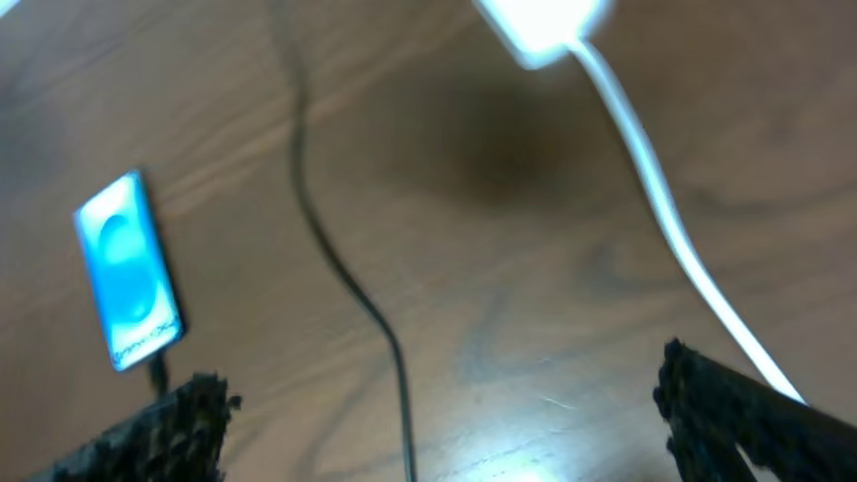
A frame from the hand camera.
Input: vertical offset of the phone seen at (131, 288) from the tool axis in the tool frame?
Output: down by 112 millimeters
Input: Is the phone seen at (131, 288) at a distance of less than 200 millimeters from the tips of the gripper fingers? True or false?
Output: false
